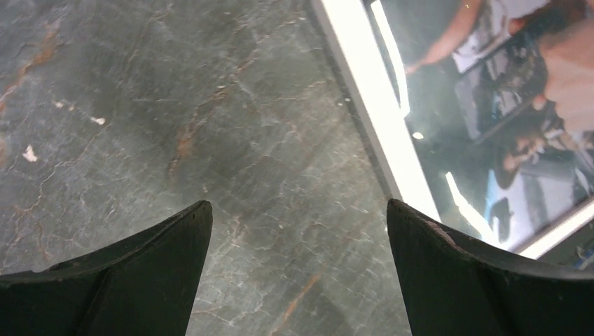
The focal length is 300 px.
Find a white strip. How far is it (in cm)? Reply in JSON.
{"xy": [343, 17], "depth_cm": 23.5}
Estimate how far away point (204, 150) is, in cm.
23.0
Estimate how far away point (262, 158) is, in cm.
24.4
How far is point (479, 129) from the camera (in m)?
0.299
